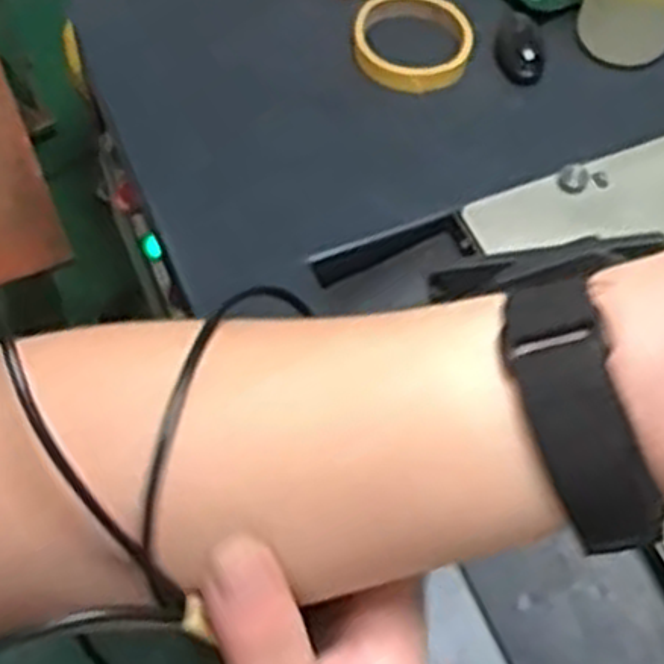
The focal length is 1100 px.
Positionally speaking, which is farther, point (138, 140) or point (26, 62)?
point (26, 62)

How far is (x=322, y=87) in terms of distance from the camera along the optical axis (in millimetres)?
916

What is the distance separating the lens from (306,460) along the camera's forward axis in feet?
0.929

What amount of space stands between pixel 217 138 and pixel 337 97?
10.8 centimetres

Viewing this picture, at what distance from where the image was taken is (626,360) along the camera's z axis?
26.5cm

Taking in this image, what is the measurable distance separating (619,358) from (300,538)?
92 millimetres

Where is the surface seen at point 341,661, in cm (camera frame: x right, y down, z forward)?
(0.2, 9.1, 31.4)

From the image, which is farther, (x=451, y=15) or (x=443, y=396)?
(x=451, y=15)

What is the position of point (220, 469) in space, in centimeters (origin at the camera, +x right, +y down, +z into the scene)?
(-2.9, 3.5, 28.5)

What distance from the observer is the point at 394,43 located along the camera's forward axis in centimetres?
86.1

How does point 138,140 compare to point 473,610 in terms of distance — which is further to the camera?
point 138,140

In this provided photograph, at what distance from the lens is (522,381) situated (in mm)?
271

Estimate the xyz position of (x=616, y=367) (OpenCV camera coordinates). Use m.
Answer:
(0.067, 0.008, 0.266)

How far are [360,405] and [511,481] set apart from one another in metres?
0.041

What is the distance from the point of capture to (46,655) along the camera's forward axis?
713 mm

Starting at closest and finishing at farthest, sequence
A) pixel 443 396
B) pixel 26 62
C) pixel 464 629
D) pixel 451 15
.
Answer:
1. pixel 443 396
2. pixel 464 629
3. pixel 451 15
4. pixel 26 62

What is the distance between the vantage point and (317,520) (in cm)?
28.4

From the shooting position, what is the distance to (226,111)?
36.52 inches

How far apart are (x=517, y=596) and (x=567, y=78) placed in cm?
41.3

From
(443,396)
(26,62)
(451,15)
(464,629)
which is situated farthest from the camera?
(26,62)

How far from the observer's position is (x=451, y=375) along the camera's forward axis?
0.277m

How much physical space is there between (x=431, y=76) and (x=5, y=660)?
509 millimetres
